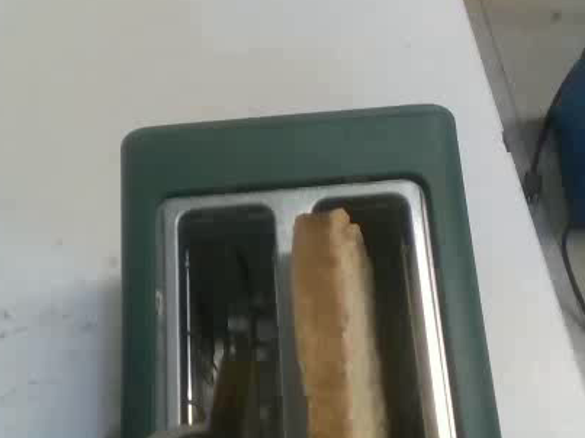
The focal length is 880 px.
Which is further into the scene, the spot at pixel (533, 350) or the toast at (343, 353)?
spot at pixel (533, 350)

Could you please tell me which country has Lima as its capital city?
Peru

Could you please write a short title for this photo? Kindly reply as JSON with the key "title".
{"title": "Slice of Bread in a Two-Slot Toaster"}

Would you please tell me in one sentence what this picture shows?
The picture shows a dark green two-slot toaster on a white surface, seen from above, with a slice of bread in the right slot and the left slot without bread.

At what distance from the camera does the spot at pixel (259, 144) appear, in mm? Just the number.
323

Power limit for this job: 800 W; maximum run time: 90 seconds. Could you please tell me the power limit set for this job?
800 W

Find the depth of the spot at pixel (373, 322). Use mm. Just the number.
311

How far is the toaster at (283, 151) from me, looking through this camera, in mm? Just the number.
322

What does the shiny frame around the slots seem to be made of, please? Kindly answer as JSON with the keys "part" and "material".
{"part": "frame around the slots", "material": "metal"}

